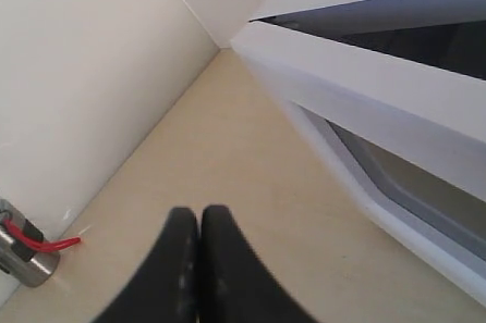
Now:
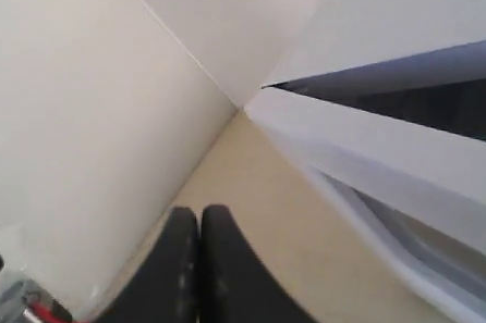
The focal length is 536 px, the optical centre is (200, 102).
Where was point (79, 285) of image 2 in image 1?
[51, 208]
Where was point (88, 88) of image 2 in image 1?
[70, 13]
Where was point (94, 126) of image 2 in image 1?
[73, 53]
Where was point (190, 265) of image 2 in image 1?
on the gripper
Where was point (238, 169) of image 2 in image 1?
[216, 106]
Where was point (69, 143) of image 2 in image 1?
[47, 67]
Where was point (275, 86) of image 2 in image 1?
[262, 20]
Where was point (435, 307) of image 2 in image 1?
[396, 245]
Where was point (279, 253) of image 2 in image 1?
[250, 188]
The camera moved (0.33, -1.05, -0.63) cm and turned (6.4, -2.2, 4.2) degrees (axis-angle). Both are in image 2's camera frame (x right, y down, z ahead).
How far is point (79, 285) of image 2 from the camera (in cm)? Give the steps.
In image 1: (51, 208)
Lens distortion: small
With the camera's turn undone = (51, 208) rotated by (-6.4, 2.2, -4.2) degrees = (79, 281)
Shift in y = 281 - 285 = -4 px, too small to triangulate
Depth ≈ 103.5 cm
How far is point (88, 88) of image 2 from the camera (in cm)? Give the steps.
In image 1: (70, 13)
Lens distortion: small
With the camera's turn undone = (70, 13) rotated by (-6.4, 2.2, -4.2) degrees = (89, 83)
Shift in y = 83 - 88 = -5 px, too small to triangulate
Depth ≈ 106.4 cm
